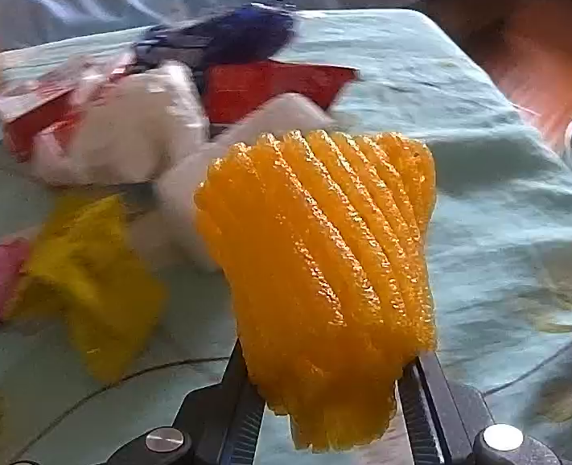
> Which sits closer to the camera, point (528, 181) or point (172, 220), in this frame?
point (172, 220)
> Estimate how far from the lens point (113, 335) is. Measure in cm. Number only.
18.2
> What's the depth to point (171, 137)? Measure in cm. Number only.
21.2
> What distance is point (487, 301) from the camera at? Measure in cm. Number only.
20.5
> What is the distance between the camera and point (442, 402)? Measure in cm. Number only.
8.5
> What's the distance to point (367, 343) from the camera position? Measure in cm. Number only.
9.2
